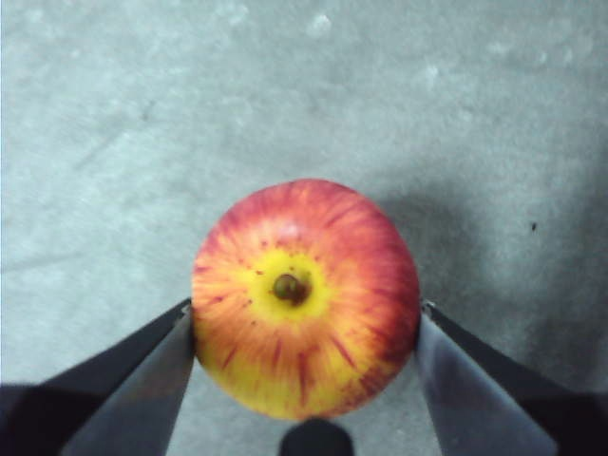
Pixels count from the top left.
Pick the nearer of pixel (239,215) and pixel (463,397). Tell me briefly.
Pixel (463,397), by the look of it.

What's the camera depth reading for pixel (410,134)? No need to be exact. Tell me briefly.
19 centimeters or so.

Which one is less deep in the scene, pixel (562,266) or pixel (292,344)? Tell me briefly.
pixel (292,344)

Need depth of pixel (291,332) from the camera. No need to be exact. Answer in a sentence.
It's 11 centimeters away.

I'd like to know the distance between pixel (291,332) and pixel (421,325). No need to be exact. Tell me briefly.
roughly 4 centimeters

Find the depth of pixel (421,325). No need to be exact. Tell me briefly.
Close to 12 centimeters.

Could you tell me how far apart pixel (239,215) and pixel (463,397) really are? No need to be exact. Tell me briefly.
Approximately 7 centimeters.

